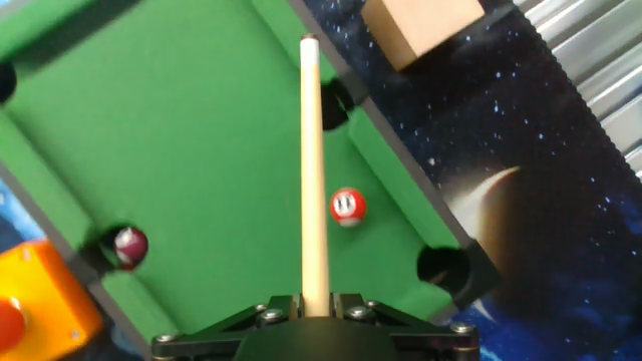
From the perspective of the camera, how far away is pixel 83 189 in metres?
0.307

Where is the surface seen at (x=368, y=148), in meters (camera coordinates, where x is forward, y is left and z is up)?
(0.315, -0.031, 0.019)

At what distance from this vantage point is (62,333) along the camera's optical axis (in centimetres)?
30.3

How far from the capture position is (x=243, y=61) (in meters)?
0.313

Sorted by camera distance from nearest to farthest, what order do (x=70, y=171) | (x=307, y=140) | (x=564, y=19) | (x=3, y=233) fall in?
(x=307, y=140) < (x=70, y=171) < (x=3, y=233) < (x=564, y=19)

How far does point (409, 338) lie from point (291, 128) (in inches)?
8.48

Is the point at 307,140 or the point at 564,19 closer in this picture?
the point at 307,140

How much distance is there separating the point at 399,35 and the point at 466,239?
0.495 feet

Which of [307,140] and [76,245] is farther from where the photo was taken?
[76,245]

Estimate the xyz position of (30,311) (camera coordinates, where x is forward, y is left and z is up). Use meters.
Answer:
(0.298, 0.192, -0.089)

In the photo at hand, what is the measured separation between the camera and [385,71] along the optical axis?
1.227 ft

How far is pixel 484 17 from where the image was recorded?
38.0 centimetres

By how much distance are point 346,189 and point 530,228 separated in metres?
0.177

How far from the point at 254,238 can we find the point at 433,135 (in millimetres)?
172

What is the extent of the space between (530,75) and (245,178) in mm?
255

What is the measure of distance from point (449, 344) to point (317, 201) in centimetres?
7.5

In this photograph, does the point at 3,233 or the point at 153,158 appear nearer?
the point at 153,158

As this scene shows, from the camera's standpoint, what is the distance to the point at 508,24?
1.253 feet

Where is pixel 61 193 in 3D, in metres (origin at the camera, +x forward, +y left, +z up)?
(0.291, 0.168, -0.011)

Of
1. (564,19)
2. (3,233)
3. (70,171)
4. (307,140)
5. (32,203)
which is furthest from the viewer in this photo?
(564,19)

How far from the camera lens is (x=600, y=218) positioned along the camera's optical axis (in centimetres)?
39.3

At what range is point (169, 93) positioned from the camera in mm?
310

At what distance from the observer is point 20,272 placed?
0.297 meters
